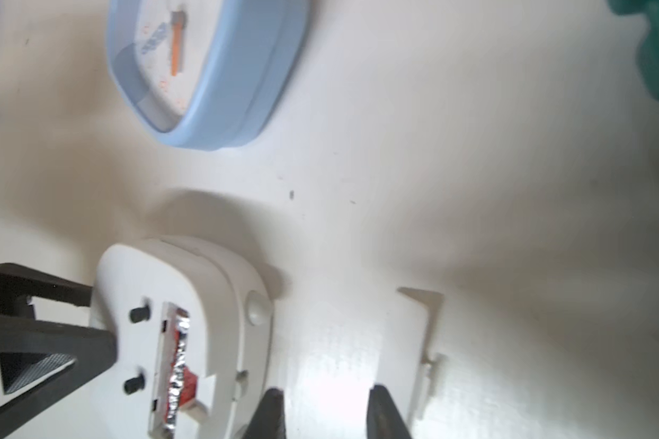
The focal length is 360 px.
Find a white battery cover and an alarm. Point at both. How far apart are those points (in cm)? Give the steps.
White battery cover: pixel (403, 350), depth ≈ 13.3 cm
Alarm: pixel (220, 291), depth ≈ 14.8 cm
Difference in the image plane ≈ 7.5 cm
Depth difference = 14.8 - 13.3 = 1.5 cm
Total distance = √(difference in the image plane² + depth difference²) = √(7.5² + 1.5²) = 7.6 cm
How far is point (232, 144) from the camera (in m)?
0.160
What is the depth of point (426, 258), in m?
0.129
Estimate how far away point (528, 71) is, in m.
0.112
